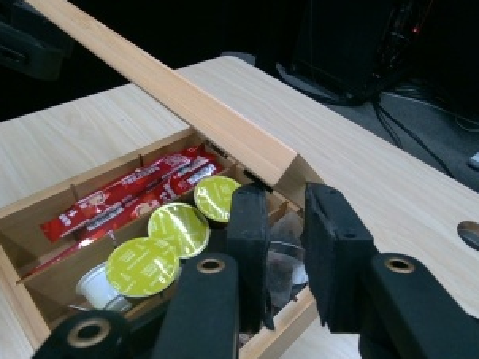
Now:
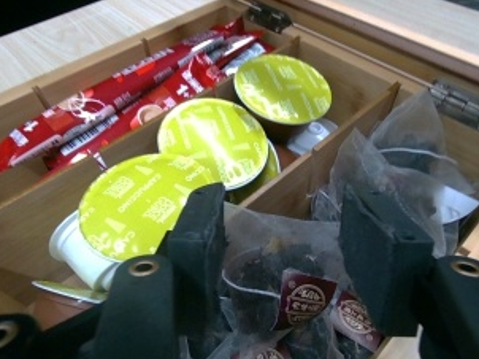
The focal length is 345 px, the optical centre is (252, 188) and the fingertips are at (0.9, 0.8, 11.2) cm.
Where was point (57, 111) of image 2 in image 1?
[89, 205]
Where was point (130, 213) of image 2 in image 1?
[133, 271]
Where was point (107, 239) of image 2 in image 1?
[121, 284]
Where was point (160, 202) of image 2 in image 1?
[149, 266]
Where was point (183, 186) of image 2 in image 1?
[161, 258]
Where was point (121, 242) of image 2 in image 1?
[128, 286]
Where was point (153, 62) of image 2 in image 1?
[146, 176]
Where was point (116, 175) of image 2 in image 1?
[125, 248]
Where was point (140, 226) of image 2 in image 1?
[139, 278]
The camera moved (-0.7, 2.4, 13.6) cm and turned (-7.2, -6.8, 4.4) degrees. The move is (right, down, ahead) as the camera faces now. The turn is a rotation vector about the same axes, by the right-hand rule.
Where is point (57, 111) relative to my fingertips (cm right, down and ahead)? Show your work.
Same point in image 1: (89, 205)
Lens distortion: small
Without the rotation = (89, 205) rotated by (7.2, 6.8, -4.4) degrees = (137, 172)
Shift in x = 137 - 57 = 80 px
Pixels from centre = 137 - 252 = -115 px
Depth = (focal length * move right - pixels from centre * move ahead) / shift = (345 * (-0.7) - (-115) * 13.6) / 80 = (-241.5 - (-1564)) / 80 = 1322.5 / 80 = 16.5 cm
Right of the camera = (x - centre x) * depth / focal length = (57 - 252) * 16.5 / 345 = -9.3 cm
Down from the camera = (y - centre y) * depth / focal length = (111 - 188) * 16.5 / 345 = -3.7 cm
From the fingertips = (right, down, depth) - fingertips = (-9.3, -3.7, 16.5) - (0.9, 0.8, 11.2) = (-10.2, -4.5, 5.3) cm
Would closing now pinch that exact spot? no
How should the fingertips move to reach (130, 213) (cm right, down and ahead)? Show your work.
Same point in image 1: (133, 271)
Lens distortion: small
Without the rotation = (133, 271) rotated by (7.2, 6.8, -4.4) degrees = (184, 231)
Shift in x = 184 - 130 = 54 px
Pixels from centre = 184 - 252 = -68 px
Depth = (focal length * move right - pixels from centre * move ahead) / shift = (345 * (-0.7) - (-68) * 13.6) / 54 = (-241.5 - (-924.8)) / 54 = 683.3 / 54 = 12.7 cm
Right of the camera = (x - centre x) * depth / focal length = (130 - 252) * 12.7 / 345 = -4.5 cm
Down from the camera = (y - centre y) * depth / focal length = (213 - 188) * 12.7 / 345 = 0.9 cm
From the fingertips = (right, down, depth) - fingertips = (-4.5, 0.9, 12.7) - (0.9, 0.8, 11.2) = (-5.4, 0.1, 1.5) cm
Would closing now pinch that exact spot? no
